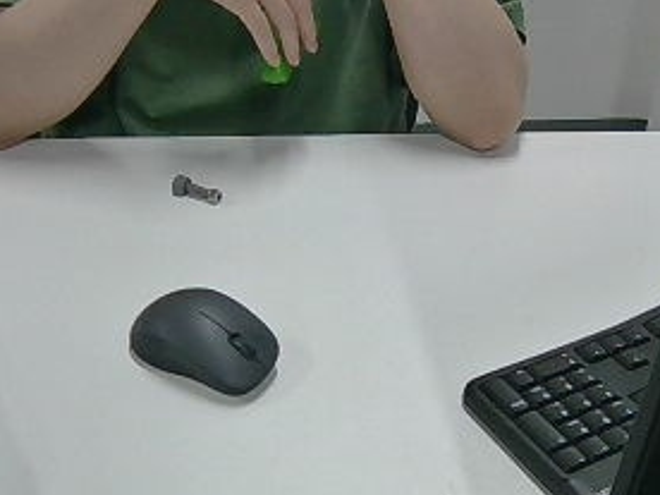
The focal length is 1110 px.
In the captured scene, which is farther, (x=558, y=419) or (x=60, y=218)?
(x=60, y=218)

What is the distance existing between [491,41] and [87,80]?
0.346 metres

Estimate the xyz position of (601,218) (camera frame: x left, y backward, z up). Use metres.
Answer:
(-0.231, -0.926, 0.025)

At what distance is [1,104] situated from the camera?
952 mm

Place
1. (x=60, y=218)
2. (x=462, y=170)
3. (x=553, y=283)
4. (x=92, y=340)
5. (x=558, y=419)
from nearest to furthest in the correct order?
(x=558, y=419), (x=92, y=340), (x=553, y=283), (x=60, y=218), (x=462, y=170)

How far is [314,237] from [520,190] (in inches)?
7.80

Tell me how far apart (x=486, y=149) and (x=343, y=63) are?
168mm

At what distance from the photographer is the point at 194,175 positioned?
969 millimetres

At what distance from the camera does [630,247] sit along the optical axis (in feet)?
2.925

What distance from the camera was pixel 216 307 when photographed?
0.756 meters

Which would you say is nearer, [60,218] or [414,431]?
[414,431]

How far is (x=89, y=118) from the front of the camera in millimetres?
1085

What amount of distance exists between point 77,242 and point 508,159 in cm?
38.9

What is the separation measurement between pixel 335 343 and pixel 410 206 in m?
0.196

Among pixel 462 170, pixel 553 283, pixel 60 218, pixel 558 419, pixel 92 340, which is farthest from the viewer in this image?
pixel 462 170

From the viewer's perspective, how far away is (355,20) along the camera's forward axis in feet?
3.470

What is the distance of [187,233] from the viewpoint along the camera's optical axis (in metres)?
0.893

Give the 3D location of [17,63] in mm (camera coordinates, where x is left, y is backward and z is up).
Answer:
(254, -930, 150)

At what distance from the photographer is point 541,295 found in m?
0.832

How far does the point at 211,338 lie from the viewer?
29.12 inches

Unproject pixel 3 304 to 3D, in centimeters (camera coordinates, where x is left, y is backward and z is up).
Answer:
(23.2, -81.0, -4.1)

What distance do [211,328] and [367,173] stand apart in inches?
11.33

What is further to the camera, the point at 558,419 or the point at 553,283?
the point at 553,283
